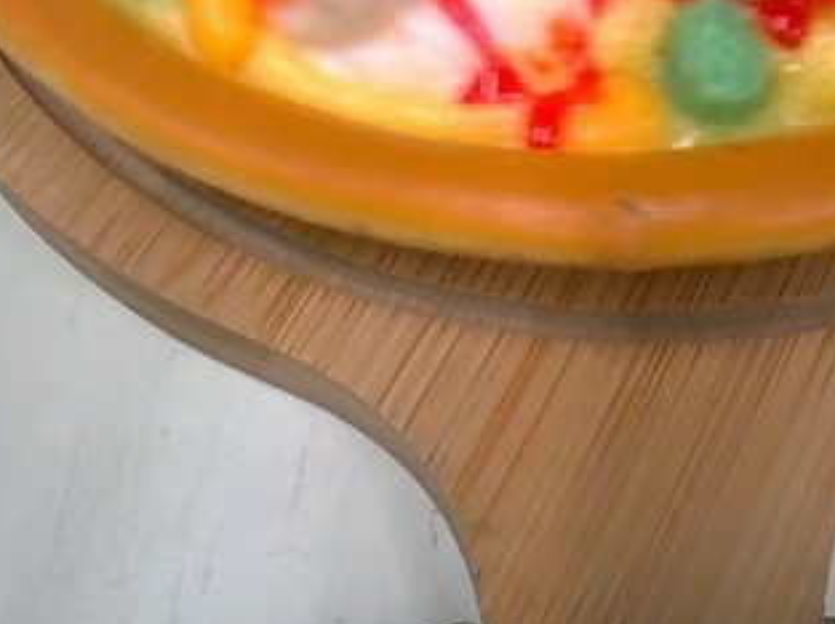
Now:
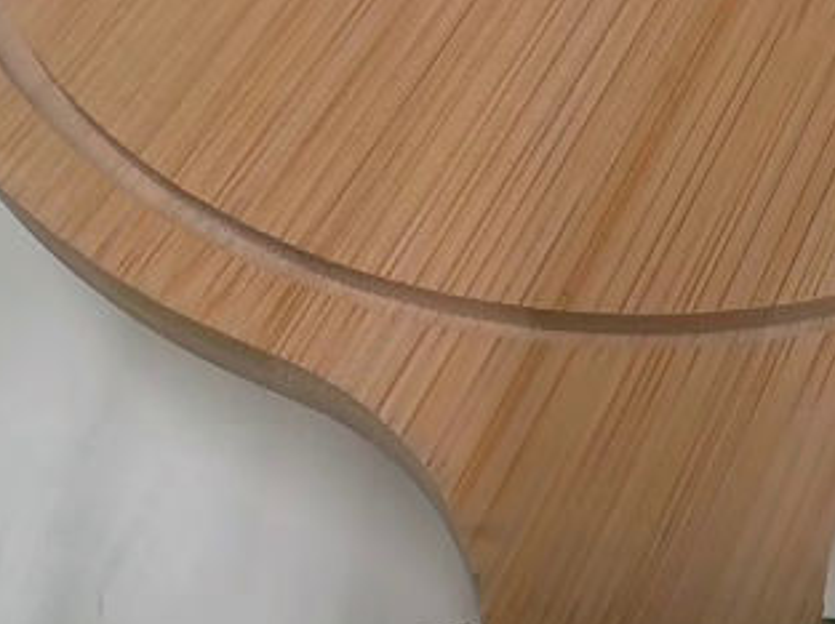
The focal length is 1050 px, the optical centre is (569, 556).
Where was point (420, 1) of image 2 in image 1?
out of view
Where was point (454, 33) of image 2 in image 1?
out of view
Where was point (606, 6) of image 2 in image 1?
out of view
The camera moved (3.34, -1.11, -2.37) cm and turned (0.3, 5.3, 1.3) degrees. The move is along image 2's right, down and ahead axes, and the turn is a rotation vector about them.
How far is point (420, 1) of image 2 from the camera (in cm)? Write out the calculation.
Match in image 1: out of view, so can't triangulate
Depth by eye ≈ 12.1 cm
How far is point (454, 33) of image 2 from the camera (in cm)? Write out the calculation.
Match in image 1: out of view, so can't triangulate
Depth by eye ≈ 12.0 cm
